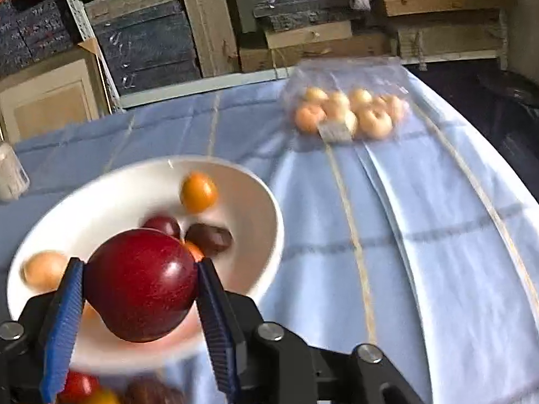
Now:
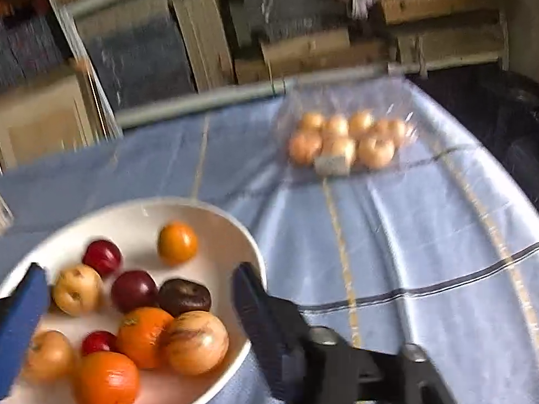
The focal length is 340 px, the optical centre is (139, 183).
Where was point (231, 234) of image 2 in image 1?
[248, 185]
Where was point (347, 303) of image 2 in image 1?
[352, 244]
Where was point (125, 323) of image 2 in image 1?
hidden
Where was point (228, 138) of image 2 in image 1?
[237, 109]
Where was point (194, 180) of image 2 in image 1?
[208, 144]
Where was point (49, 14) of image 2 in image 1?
out of view
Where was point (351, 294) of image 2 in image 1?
[355, 236]
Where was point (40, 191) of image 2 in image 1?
[56, 158]
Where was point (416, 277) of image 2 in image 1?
[413, 225]
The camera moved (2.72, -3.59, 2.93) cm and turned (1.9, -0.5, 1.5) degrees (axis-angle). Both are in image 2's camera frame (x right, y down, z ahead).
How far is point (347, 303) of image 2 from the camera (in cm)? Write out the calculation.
Same point in image 1: (352, 244)
Lens distortion: too large to triangulate
Estimated depth ≈ 20.8 cm
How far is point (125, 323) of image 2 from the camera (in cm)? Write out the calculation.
Same point in image 1: hidden, so can't triangulate
Estimated depth ≈ 22.2 cm
